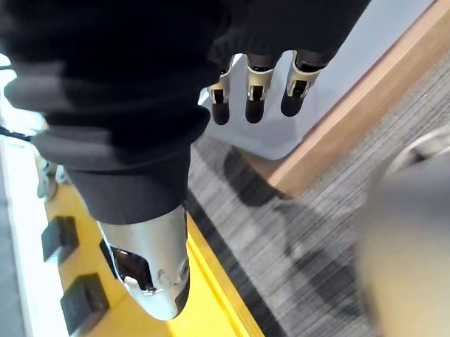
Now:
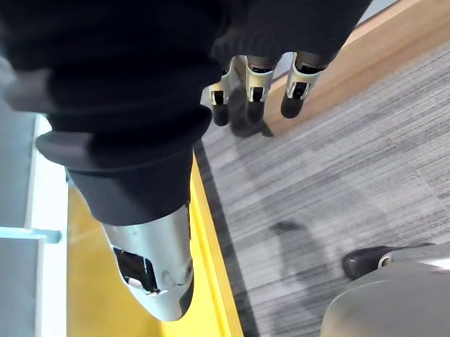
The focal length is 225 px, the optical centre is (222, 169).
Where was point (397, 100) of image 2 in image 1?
[422, 129]
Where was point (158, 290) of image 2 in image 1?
on the gripper
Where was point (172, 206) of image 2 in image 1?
on the gripper
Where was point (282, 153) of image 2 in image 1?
[312, 216]
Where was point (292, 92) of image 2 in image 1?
on the gripper
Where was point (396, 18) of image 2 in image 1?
[404, 51]
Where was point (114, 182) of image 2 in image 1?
on the gripper
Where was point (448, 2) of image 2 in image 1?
[448, 16]
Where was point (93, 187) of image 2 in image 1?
on the gripper
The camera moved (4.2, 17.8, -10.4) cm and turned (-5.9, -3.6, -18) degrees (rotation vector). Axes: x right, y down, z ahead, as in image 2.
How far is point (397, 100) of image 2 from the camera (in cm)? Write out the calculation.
Match in image 1: (422, 129)
Lens distortion: small
Without the rotation = (422, 129) rotated by (5.9, 3.6, 18) degrees = (457, 173)
Shift in y = 173 - 100 = 73 px
Pixels from centre = 173 - 169 = 4 px
Depth = (focal length * move down - pixels from centre * move ahead) / shift = (225 * 17.8 - 4 * (-10.4)) / 73 = (4005 - (-41.6)) / 73 = 4046.6 / 73 = 55.4 cm
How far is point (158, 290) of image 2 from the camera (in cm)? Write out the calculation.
Match in image 1: it moves with the camera, so can't triangulate
Depth ~ 7.2 cm
